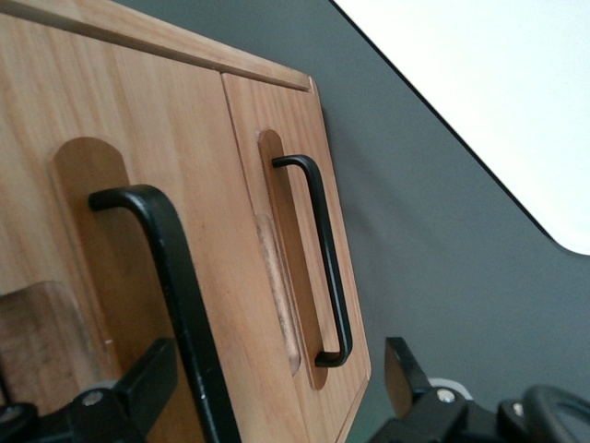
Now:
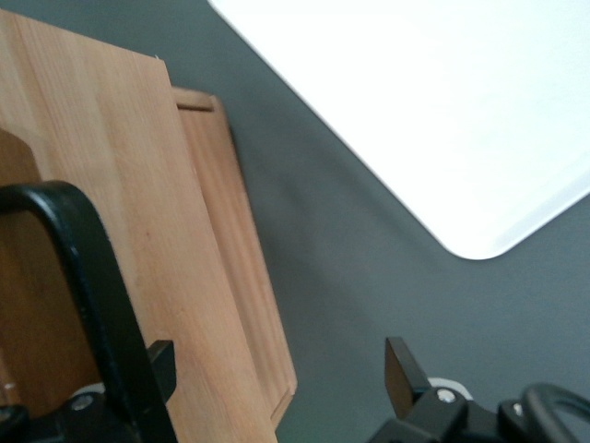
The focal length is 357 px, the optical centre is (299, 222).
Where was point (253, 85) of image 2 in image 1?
[350, 67]
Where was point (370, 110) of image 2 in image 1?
[478, 95]
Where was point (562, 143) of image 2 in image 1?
out of view
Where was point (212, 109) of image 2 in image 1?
[310, 90]
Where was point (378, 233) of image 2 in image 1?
[474, 222]
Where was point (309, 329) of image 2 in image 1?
[389, 317]
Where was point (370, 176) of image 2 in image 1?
[471, 164]
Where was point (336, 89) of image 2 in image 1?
[442, 73]
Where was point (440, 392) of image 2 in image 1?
on the gripper
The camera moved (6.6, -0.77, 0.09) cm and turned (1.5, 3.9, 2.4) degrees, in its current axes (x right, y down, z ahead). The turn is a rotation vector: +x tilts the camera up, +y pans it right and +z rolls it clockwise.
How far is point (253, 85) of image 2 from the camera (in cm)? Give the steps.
In image 1: (350, 67)
Lens distortion: small
Corrected for the turn = (350, 67) rotated by (-1.5, -3.9, -2.4) degrees = (319, 78)
Shift in x = 319 - 253 = 66 px
Pixels from centre = 319 - 299 = 20 px
Depth = (focal length · move right - pixels from centre · move ahead) / shift = (357 · 6.6 - 20 · 0.09) / 66 = (2356.2 - 1.8) / 66 = 2354.4 / 66 = 35.7 cm
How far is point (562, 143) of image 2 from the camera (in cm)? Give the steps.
In image 1: out of view, so can't triangulate
Depth by eye ≈ 27.2 cm
